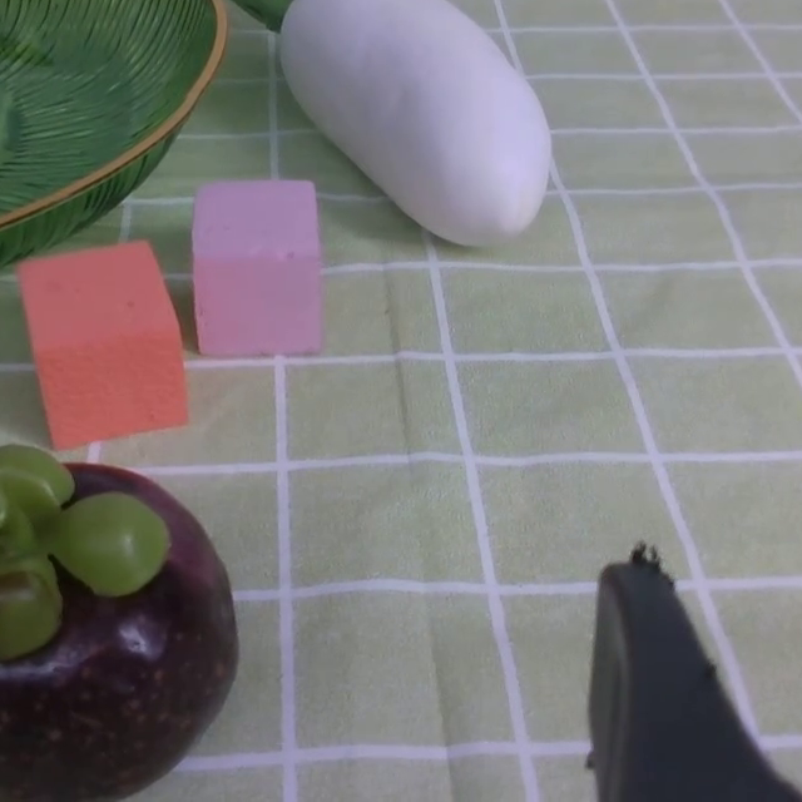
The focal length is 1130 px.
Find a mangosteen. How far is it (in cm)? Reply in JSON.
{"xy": [59, 605], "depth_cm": 19.2}
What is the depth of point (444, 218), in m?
0.334
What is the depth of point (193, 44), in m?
0.380
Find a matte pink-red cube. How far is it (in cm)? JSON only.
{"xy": [253, 229], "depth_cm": 29.9}
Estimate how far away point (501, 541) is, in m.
0.270
